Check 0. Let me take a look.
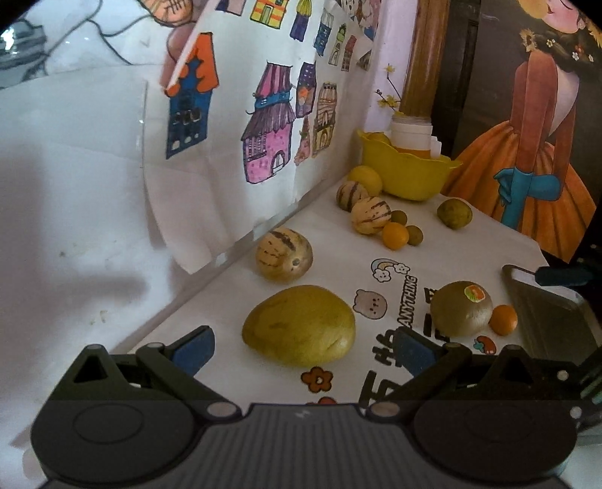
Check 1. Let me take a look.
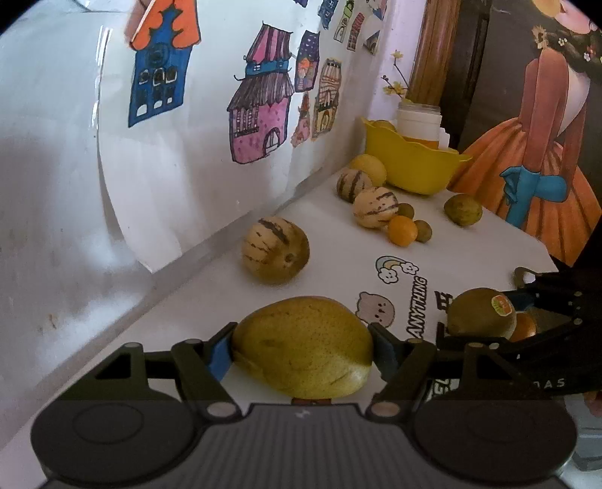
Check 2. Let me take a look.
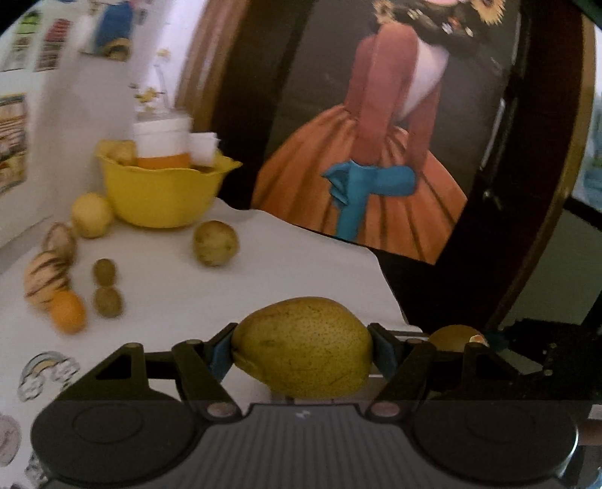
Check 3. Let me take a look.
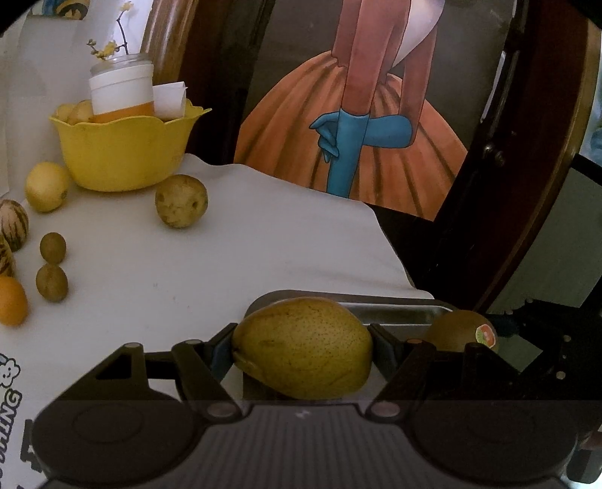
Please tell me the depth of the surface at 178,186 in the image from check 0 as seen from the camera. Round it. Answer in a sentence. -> From the lens, the surface at 178,186 in the image from check 0 is about 0.16 m away.
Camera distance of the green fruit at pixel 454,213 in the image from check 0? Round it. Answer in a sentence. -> The camera is separated from the green fruit at pixel 454,213 in the image from check 0 by 0.42 m.
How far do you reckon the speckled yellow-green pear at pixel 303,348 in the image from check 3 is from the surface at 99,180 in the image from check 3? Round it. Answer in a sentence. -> The vector from the speckled yellow-green pear at pixel 303,348 in the image from check 3 to the surface at 99,180 in the image from check 3 has a length of 0.29 m.
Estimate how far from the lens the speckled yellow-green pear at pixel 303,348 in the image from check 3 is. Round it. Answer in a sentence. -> The photo places the speckled yellow-green pear at pixel 303,348 in the image from check 3 at a depth of 0.12 m.
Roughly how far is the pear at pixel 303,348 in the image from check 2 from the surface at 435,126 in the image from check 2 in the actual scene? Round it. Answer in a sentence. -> The straight-line distance between the pear at pixel 303,348 in the image from check 2 and the surface at 435,126 in the image from check 2 is 0.74 m.
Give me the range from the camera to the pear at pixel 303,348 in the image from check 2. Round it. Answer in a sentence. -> Measured from the camera, the pear at pixel 303,348 in the image from check 2 is 0.11 m away.
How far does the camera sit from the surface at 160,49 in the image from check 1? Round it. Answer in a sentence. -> The surface at 160,49 in the image from check 1 appears at a camera distance of 0.09 m.
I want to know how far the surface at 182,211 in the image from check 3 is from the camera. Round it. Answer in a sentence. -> Measured from the camera, the surface at 182,211 in the image from check 3 is 0.23 m away.
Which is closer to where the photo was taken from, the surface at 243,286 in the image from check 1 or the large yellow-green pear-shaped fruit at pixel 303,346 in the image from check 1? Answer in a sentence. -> Between the surface at 243,286 in the image from check 1 and the large yellow-green pear-shaped fruit at pixel 303,346 in the image from check 1, the one more in the foreground is the large yellow-green pear-shaped fruit at pixel 303,346 in the image from check 1.
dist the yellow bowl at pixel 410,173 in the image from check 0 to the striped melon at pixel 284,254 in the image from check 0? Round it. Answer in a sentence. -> Going straight from the yellow bowl at pixel 410,173 in the image from check 0 to the striped melon at pixel 284,254 in the image from check 0 covers 0.33 m.
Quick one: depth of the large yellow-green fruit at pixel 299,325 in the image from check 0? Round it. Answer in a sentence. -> The large yellow-green fruit at pixel 299,325 in the image from check 0 appears at a camera distance of 0.16 m.
